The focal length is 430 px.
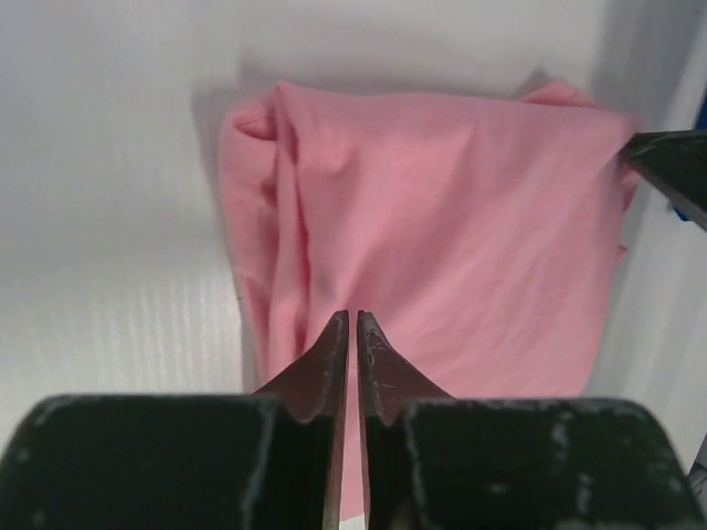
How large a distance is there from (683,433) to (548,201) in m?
0.540

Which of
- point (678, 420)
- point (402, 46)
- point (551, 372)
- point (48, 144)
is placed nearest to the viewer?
point (48, 144)

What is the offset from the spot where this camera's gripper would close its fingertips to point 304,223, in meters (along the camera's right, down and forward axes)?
(-0.016, -0.032, 0.003)

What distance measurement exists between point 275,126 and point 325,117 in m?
0.017

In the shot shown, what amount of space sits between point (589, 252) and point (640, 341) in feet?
0.644

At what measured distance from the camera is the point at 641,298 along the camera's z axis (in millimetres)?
347

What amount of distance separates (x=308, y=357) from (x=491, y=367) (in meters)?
0.152

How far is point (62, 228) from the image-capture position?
0.128m

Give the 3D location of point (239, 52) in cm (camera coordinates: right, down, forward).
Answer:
(-3.7, -6.8, 13.5)

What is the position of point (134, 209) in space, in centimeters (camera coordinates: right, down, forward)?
(-7.1, -1.8, 13.6)

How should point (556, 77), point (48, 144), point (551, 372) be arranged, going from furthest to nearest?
1. point (551, 372)
2. point (556, 77)
3. point (48, 144)

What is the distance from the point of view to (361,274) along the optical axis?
0.163 metres

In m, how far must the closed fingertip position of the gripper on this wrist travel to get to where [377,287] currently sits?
0.023

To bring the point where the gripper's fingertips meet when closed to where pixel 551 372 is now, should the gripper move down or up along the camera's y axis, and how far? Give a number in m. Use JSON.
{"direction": "down", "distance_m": 0.049}

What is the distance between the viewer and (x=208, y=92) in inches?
5.31

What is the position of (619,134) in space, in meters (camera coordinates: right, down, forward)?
(0.140, -0.068, 0.219)

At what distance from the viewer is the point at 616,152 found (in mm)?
227

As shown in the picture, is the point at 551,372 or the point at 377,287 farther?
the point at 551,372

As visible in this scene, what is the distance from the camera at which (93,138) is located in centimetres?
12.4

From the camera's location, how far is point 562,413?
3.1cm

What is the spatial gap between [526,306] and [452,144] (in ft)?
0.355

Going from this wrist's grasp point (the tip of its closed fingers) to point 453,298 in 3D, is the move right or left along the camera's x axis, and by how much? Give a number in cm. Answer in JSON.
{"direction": "right", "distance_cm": 4.7}

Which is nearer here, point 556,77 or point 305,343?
point 305,343

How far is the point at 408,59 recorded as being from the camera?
0.165 m

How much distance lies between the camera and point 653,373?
0.417 meters

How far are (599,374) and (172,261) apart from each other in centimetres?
35.3
